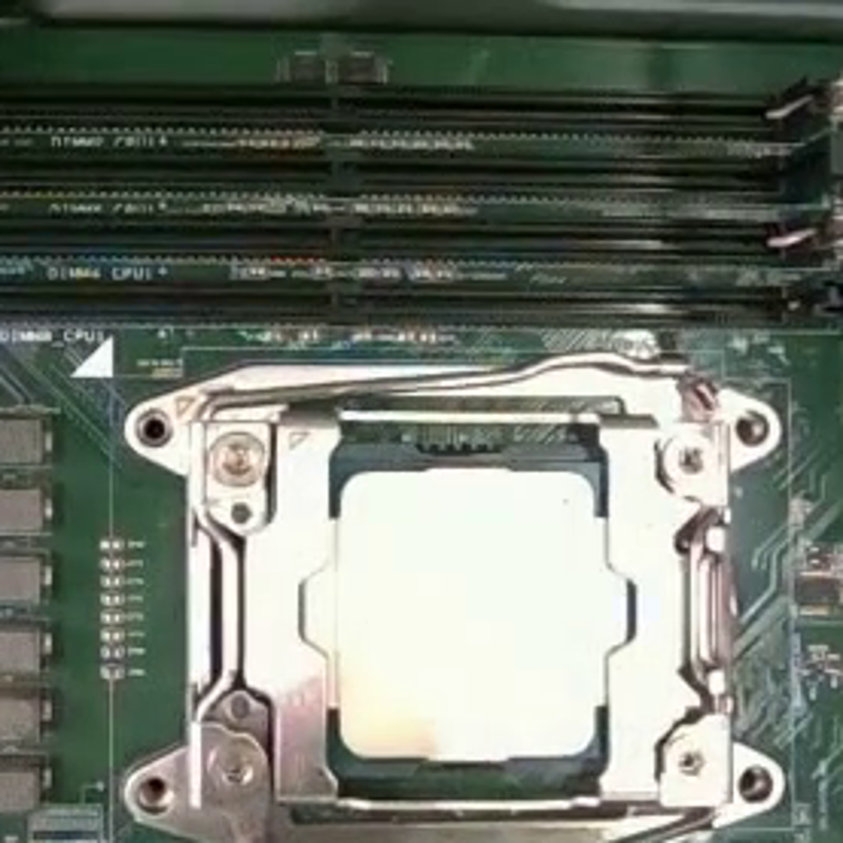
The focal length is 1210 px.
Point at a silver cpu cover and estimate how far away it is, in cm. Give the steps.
Pixel: (518, 607)
Edges: (188, 615), (730, 602)
Apparent span = sqrt((730 - 188)^2 + (615 - 602)^2) = 542 px
Physical span: about 8.3 cm
Distance from the camera = focal length * physical span / apparent span = 1210 * 8.3 / 542 = 18.5 cm
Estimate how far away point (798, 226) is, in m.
0.185
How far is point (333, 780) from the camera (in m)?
0.179
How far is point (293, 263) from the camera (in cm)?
18.7
